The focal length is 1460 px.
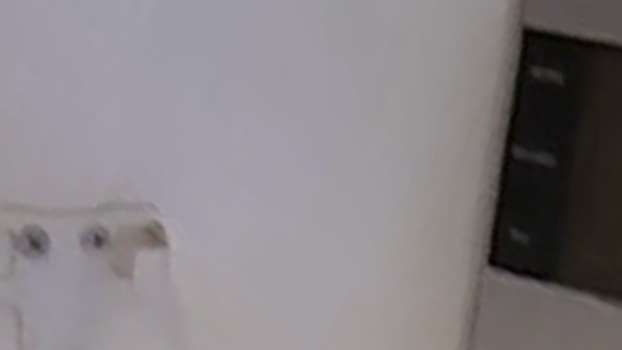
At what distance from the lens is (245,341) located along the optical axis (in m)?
0.375

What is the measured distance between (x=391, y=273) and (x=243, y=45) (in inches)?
2.89

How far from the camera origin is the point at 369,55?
1.207ft

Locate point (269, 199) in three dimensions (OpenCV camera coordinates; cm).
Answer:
(-1.1, 0.6, 36.9)

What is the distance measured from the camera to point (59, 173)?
344mm

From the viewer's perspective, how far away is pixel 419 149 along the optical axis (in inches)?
14.81

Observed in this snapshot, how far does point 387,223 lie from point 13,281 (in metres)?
0.098

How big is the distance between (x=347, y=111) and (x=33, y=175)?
3.20 inches

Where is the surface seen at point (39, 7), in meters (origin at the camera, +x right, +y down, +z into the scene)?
(-0.062, -0.038, 0.333)

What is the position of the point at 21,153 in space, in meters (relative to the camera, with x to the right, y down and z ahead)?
(-0.068, -0.005, 0.339)

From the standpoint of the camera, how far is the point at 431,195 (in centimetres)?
38.0

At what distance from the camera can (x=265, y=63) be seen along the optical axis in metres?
0.359

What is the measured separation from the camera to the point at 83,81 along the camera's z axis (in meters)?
0.342

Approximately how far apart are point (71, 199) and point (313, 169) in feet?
0.206

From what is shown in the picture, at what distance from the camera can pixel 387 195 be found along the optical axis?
1.239 ft

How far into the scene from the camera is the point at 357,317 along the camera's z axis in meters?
0.384

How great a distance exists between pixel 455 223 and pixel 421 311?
0.025 meters

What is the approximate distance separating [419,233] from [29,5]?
0.387 feet
